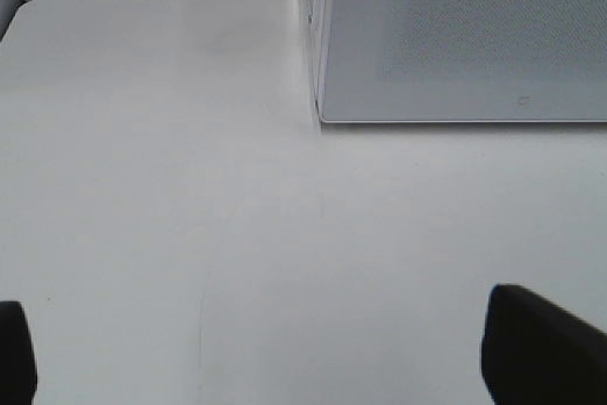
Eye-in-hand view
Only counting the approach direction, the microwave at pixel (418, 42) is forward of the fingertip plane by 0.375 meters.
The lateral and vertical move bringing the gripper in line with the microwave at pixel (418, 42) is 0.131 meters right and 0.040 meters up.
